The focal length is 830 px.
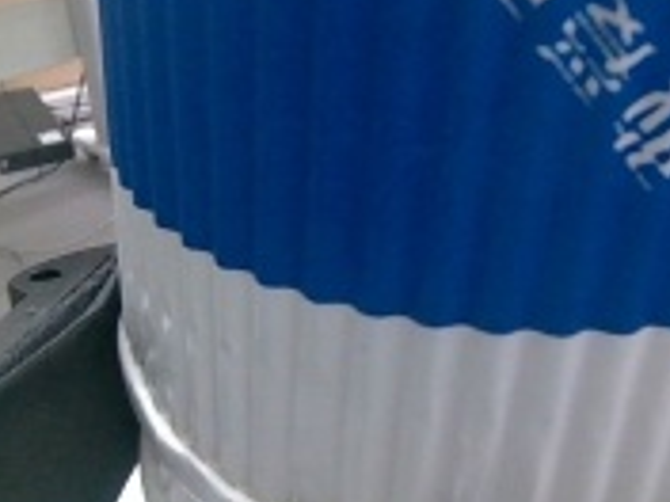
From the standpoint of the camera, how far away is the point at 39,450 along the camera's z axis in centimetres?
7.4

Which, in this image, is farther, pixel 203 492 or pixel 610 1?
pixel 203 492

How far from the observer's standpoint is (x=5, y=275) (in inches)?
65.79

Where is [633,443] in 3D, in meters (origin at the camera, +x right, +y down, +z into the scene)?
(0.018, 0.012, 0.048)

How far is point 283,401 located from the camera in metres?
0.05

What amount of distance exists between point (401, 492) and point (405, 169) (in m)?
0.02

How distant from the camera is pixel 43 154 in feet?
6.90

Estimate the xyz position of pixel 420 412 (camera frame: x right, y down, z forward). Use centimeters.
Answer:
(0.5, 1.0, 5.0)

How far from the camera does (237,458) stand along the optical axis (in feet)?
0.19

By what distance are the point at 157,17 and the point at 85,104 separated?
243.9 centimetres

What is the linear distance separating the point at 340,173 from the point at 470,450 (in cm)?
1.9

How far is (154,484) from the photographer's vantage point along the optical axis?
0.240 ft

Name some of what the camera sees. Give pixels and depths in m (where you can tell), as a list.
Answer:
- blue band (515, 51)
- white cups (496, 450): 0.049 m

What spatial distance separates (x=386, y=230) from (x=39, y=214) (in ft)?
6.38

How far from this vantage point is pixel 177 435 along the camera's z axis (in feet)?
0.21

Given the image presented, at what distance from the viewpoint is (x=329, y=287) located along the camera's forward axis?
4.9 cm
